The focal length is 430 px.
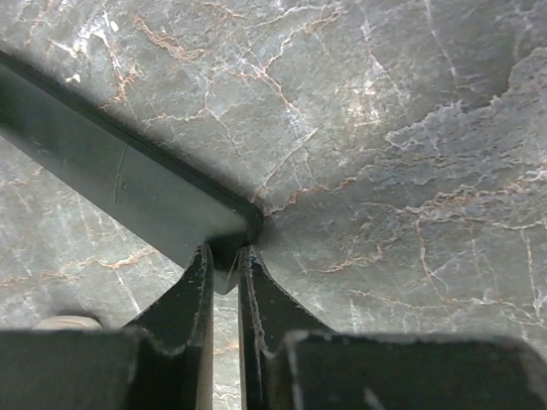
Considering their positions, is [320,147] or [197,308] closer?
[197,308]

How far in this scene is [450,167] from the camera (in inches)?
4.56

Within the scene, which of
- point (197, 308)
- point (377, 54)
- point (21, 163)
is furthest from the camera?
point (21, 163)

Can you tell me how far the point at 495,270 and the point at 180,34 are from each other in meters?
0.118

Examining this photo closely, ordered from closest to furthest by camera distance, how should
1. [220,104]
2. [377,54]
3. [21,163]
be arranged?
1. [377,54]
2. [220,104]
3. [21,163]

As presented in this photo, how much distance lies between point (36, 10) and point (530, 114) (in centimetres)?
17.9

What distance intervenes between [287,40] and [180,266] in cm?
10.1

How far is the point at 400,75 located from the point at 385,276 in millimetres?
59

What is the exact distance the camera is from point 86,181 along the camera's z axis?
0.173 m

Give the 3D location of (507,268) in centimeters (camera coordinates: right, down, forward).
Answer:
(6.1, 1.7, 11.8)

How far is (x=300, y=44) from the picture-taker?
123 millimetres

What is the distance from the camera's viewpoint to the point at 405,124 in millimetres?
117

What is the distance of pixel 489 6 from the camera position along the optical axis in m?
0.101

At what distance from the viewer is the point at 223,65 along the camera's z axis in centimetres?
13.6

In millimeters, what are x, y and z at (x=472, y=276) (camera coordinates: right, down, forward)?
(54, 20, 123)

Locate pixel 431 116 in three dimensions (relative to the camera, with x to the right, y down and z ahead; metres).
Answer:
(0.040, -0.023, 0.114)

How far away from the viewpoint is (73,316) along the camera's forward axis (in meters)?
0.229

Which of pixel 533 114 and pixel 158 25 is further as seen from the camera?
pixel 158 25

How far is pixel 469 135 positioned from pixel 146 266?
13.8cm

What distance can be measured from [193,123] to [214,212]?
0.033m

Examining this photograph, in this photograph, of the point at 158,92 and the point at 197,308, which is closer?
the point at 197,308

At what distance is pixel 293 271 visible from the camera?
0.495ft

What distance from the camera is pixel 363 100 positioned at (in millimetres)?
120
